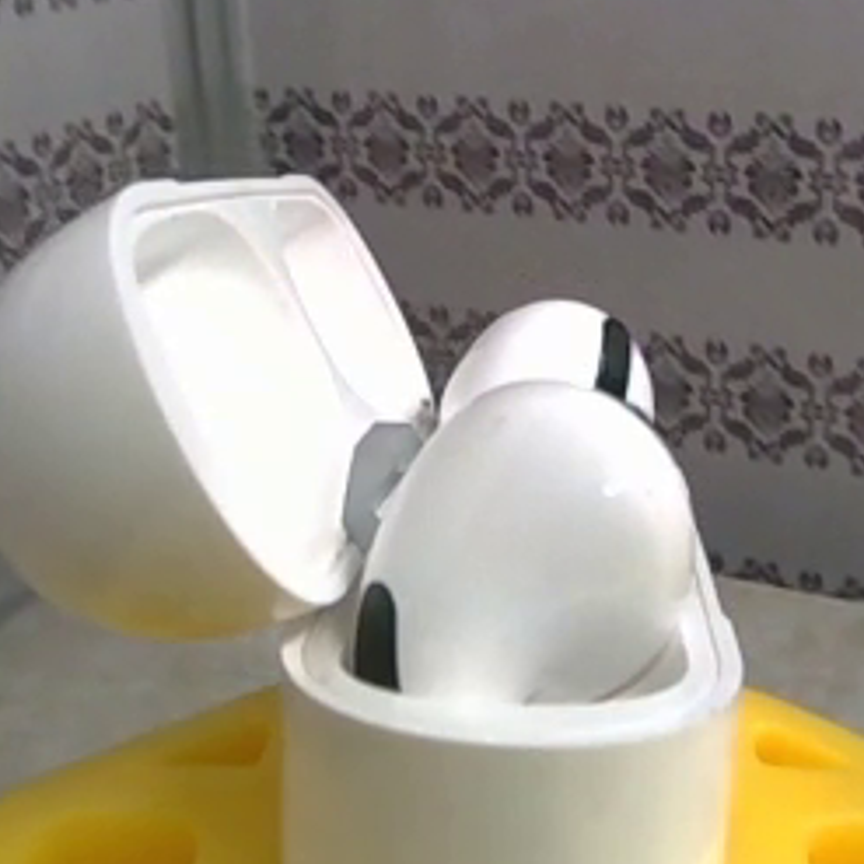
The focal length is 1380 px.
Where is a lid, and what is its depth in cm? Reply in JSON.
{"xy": [246, 372], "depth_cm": 7.6}
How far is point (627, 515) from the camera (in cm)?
6.3
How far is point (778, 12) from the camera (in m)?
0.711
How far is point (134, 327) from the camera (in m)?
0.064
